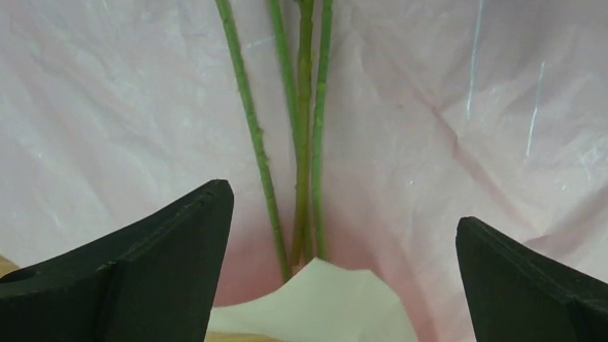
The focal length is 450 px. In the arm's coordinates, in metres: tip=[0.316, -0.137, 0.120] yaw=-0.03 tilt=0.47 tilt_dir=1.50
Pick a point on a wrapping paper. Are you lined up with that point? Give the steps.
Wrapping paper: at (548, 87)
Where the gripper would land: (337, 123)
Gap right in the picture ≈ 0.115 m
Gap up in the picture ≈ 0.022 m
Picture right, in the arm's axes = (cos(yaw), sin(yaw)) = (cos(-0.03), sin(-0.03)) = (1.000, -0.030)
Picture up, in the arm's axes = (-sin(yaw), cos(yaw)) = (0.030, 1.000)
Move = gap right × picture right + gap up × picture up = 0.115 × (1.000, -0.030) + 0.022 × (0.030, 1.000) = (0.116, 0.019) m
Target = tip + move = (0.316, -0.137) + (0.116, 0.019) = (0.432, -0.118) m
Length of the move = √(0.116² + 0.019²) = 0.118 m
Lined up (within 0.02 m)? 0.118 ≥ 0.02, so no
